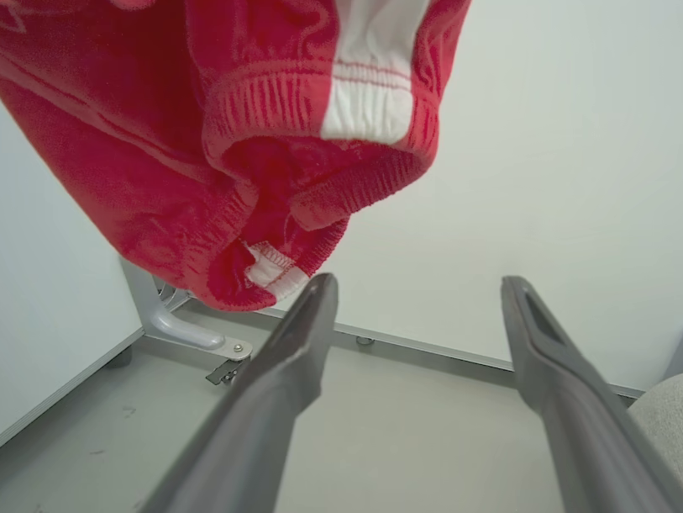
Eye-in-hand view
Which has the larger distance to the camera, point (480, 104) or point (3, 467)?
Point (3, 467).
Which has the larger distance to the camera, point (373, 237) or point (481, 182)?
Point (373, 237).
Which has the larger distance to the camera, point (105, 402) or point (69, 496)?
Point (105, 402).
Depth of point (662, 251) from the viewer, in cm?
About 52.8 centimetres.
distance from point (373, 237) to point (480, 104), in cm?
About 27.6 centimetres.
